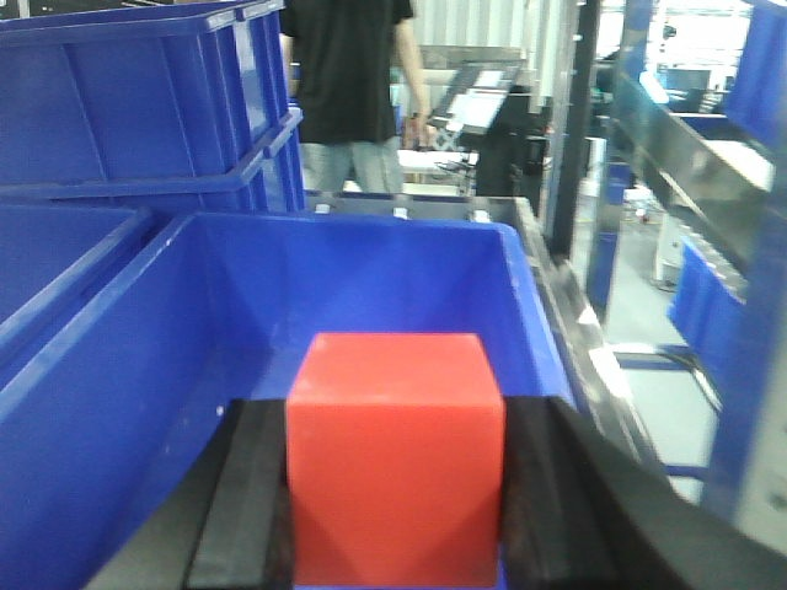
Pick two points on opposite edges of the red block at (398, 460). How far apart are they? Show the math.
Real size ≈ 3.5 cm
Opposite edges: (288, 460), (502, 460)
Size in pixels = 502 - 288 = 214 px
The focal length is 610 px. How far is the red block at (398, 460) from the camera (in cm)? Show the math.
Depth = focal length × real size / size in pixels = 610 × 3.5 / 214 = 10.0 cm
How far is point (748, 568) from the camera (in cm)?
6.4
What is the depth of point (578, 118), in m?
0.917
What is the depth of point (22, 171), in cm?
66.0
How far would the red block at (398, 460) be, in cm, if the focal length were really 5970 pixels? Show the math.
Depth = focal length × real size / size in pixels = 5970 × 3.5 / 214 = 97.6 cm
